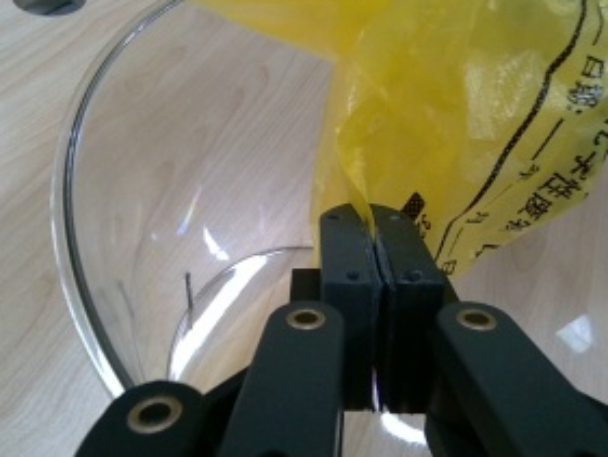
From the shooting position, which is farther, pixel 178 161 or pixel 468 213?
pixel 178 161

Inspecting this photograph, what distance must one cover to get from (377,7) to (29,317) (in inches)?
8.15

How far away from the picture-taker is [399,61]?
101mm

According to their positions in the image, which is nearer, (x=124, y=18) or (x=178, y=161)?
(x=178, y=161)

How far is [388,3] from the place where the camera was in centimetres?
9.7

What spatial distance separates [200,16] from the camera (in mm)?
373

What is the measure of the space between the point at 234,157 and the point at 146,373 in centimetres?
14.1

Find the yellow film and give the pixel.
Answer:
(466, 96)

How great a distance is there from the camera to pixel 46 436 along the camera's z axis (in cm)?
19.7

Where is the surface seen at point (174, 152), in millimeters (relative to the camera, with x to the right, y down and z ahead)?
(-80, -47, 292)

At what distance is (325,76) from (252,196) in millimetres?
134

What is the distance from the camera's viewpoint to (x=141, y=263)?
0.811 ft

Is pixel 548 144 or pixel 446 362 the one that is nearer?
pixel 446 362

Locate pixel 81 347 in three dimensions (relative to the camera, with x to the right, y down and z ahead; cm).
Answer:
(-10.2, 5.4, 21.9)

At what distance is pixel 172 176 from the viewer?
281mm

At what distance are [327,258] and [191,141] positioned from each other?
23.2 cm

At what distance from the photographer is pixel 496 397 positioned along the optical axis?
5.7cm

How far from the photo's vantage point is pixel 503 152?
0.11m
